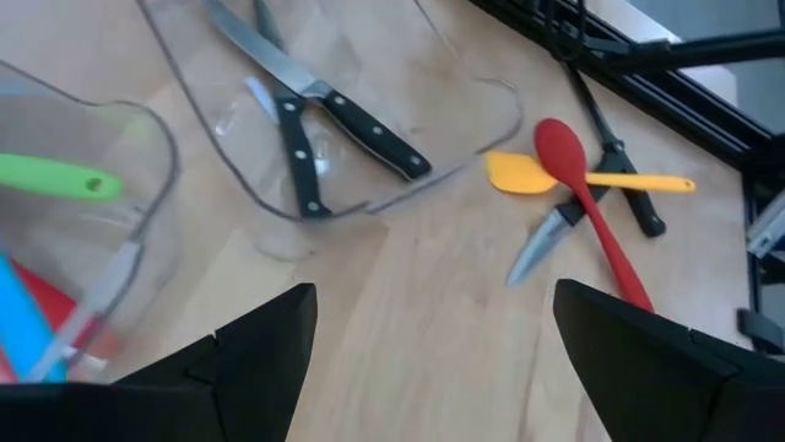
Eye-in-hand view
[request] How much farther forward along the tool axis is the yellow spatula at (528,174) than the fingertips?
[reply] Around 0.250 m
[request] Let me know the depth of the red spoon at (563,154).
[reply] Around 0.349 m
[request] sideways move needed to align with the red spoon at (563,154)?
[reply] 0.137 m right
